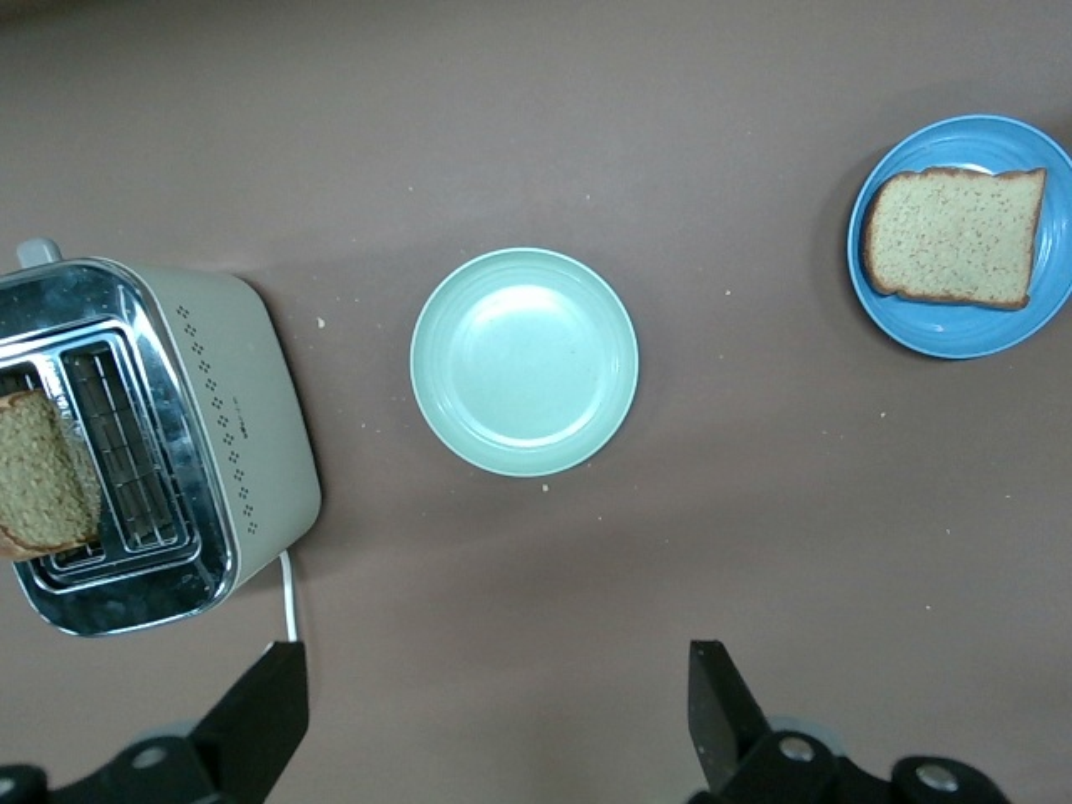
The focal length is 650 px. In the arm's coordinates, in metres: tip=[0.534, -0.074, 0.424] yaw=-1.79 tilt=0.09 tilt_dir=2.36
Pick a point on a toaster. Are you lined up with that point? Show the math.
Toaster: at (158, 360)
Spot straight below the gripper: (554, 398)
Offset right in the image ≈ -0.248 m
Offset up in the image ≈ 0.055 m
Image right, in the arm's axes = (cos(yaw), sin(yaw)) = (cos(-1.79), sin(-1.79)) = (-0.217, -0.976)
Image up, in the arm's axes = (-sin(yaw), cos(yaw)) = (0.976, -0.217)
Move = offset right · image right + offset up · image up = -0.248 · (-0.217, -0.976) + 0.055 · (0.976, -0.217) = (0.107, 0.230) m
Goal = tip + move = (0.534, -0.074) + (0.107, 0.230) = (0.641, 0.156) m
Length of the move = √(0.107² + 0.230²) = 0.254 m
Lined up (within 0.02 m)? 0.254 ≥ 0.02, so no
